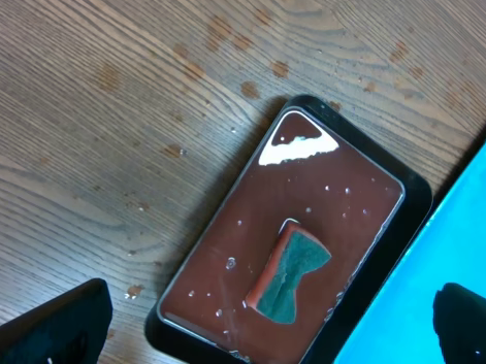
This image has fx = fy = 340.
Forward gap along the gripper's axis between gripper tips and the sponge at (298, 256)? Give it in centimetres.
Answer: Roughly 20.6 centimetres
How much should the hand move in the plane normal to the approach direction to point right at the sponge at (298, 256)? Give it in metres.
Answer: Right by 0.026 metres and down by 0.152 metres
